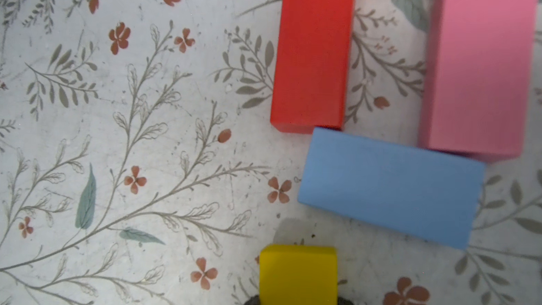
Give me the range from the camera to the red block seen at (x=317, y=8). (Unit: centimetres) 9.2
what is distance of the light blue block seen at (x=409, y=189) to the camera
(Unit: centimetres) 8.1
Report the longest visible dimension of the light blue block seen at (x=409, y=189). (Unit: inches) 2.4
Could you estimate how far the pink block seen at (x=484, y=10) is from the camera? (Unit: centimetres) 7.9
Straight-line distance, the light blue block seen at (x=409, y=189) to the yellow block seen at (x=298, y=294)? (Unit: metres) 0.053
